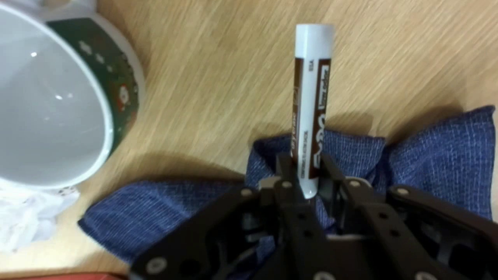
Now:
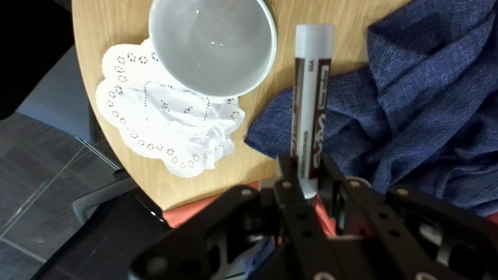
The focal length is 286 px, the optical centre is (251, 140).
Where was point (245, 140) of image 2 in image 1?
[79, 222]
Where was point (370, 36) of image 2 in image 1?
[250, 156]
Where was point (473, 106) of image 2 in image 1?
hidden
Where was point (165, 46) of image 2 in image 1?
out of view
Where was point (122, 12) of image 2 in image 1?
out of view
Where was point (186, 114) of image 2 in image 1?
out of view
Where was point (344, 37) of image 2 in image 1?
[225, 144]
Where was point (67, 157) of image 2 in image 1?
out of view
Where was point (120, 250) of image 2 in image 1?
out of view
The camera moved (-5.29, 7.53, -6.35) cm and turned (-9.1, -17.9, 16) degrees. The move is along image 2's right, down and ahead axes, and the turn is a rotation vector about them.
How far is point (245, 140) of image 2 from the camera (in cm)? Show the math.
Same point in image 1: (79, 222)
Lens distortion: small
With the camera's turn undone = (79, 222) rotated by (9.1, 17.9, -16) degrees = (206, 195)
Parallax in y = 195 - 140 = 55 px
Pixels from centre = 195 - 140 = 55 px
Depth = (focal length · move down - pixels from centre · move ahead) / parallax = (286 · 7.53 - 55 · (-6.35)) / 55 = (2153.58 - (-349.25)) / 55 = 2502.83 / 55 = 45.5 cm
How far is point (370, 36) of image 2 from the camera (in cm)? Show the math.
Same point in image 1: (250, 156)
Lens distortion: small
With the camera's turn undone = (250, 156) rotated by (9.1, 17.9, -16) degrees = (340, 97)
Parallax in y = 97 - 36 = 61 px
Pixels from centre = 97 - 140 = -43 px
Depth = (focal length · move down - pixels from centre · move ahead) / parallax = (286 · 7.53 - (-43) · (-6.35)) / 61 = (2153.58 - 273.05) / 61 = 1880.53 / 61 = 30.8 cm
